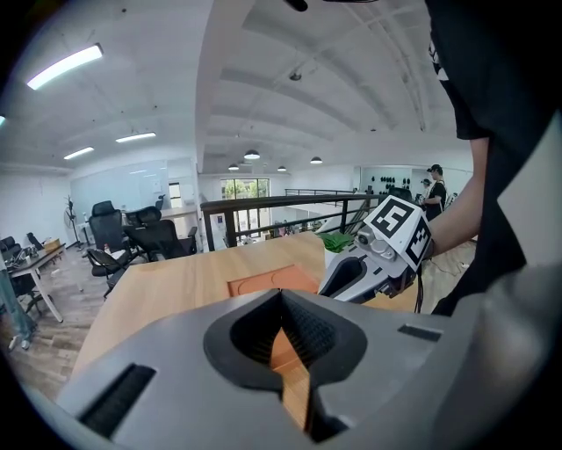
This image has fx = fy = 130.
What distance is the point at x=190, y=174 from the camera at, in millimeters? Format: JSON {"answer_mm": 4338}
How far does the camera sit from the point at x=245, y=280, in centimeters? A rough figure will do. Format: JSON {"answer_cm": 38}
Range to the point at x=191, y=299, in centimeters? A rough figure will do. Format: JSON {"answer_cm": 36}
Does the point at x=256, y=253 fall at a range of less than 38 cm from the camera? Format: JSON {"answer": false}
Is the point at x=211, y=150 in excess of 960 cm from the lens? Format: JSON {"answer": false}
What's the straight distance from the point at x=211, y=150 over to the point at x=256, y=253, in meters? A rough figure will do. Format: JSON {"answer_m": 6.89}
